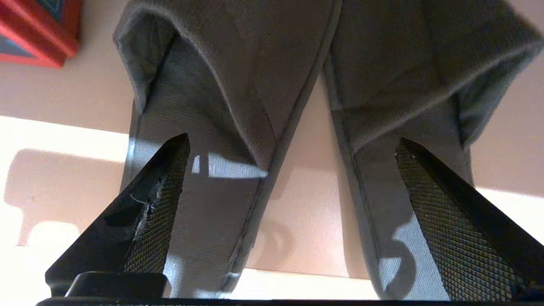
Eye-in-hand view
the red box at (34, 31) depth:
128 mm
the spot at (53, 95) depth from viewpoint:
158 mm
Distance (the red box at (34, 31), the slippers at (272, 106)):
121 mm
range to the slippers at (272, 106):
165 mm
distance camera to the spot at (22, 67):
156 mm
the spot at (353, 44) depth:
177 mm
